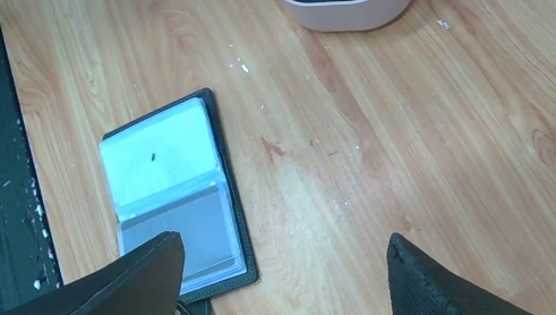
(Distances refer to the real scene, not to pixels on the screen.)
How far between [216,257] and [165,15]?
0.227 metres

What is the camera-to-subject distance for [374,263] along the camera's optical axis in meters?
0.308

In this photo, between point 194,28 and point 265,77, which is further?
point 194,28

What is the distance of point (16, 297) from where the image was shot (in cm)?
40.7

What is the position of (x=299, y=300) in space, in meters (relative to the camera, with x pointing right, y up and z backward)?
(0.015, -0.095, -0.319)

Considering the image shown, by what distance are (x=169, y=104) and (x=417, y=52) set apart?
0.195 metres

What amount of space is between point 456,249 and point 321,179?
0.101 metres

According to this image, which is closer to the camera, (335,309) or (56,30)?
(335,309)

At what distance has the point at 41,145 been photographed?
1.471ft

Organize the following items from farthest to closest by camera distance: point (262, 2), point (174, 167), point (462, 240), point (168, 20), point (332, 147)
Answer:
point (168, 20) > point (262, 2) > point (174, 167) > point (332, 147) > point (462, 240)

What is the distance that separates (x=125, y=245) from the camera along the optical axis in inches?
14.50

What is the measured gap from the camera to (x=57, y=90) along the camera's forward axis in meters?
0.462

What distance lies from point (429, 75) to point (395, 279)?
9.25 inches

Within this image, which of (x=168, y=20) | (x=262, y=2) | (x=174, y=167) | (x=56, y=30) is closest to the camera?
(x=174, y=167)

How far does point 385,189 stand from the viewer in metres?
0.320

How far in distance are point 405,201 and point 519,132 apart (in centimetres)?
8.3

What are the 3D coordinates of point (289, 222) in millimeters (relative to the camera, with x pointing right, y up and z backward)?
(8, -46, -338)

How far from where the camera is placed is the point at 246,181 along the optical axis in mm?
361

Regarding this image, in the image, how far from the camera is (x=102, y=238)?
0.393 meters

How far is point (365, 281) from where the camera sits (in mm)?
307

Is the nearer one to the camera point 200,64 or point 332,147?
point 332,147

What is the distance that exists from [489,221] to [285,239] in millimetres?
133

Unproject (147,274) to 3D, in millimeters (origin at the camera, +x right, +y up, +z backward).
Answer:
(-31, -28, -116)
